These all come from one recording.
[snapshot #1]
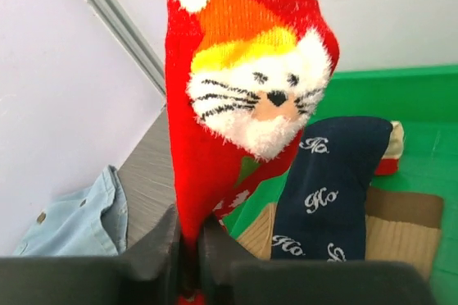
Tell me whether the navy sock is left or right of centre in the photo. right
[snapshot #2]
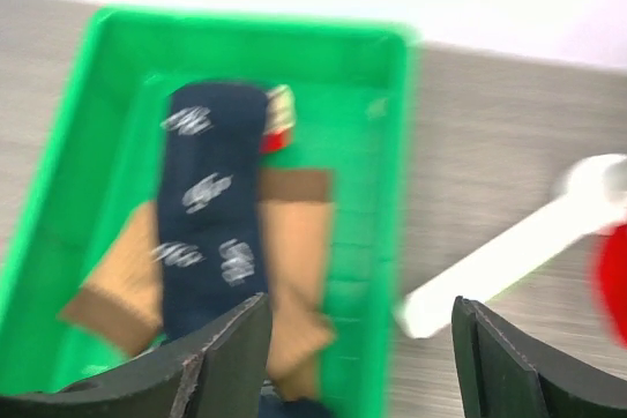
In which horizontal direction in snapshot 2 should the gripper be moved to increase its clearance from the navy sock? right
